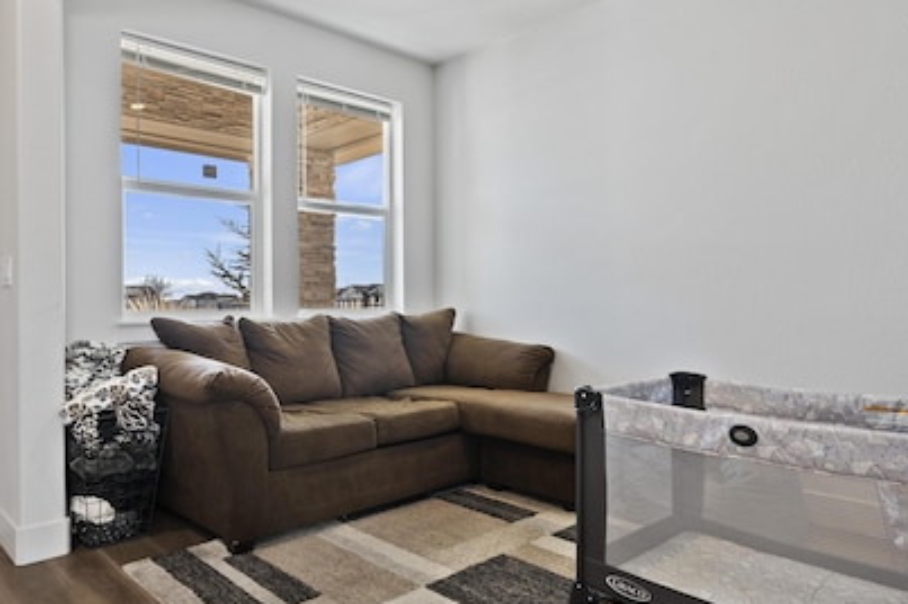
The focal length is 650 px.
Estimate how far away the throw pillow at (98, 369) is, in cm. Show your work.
Edges: (64, 370), (122, 370)
Real span ≈ 25.2 cm
Span in the image = 122 - 64 = 58 px
Distance from the camera = focal length * real span / span in the image = 650 * 25.2 / 58 = 282.4 cm
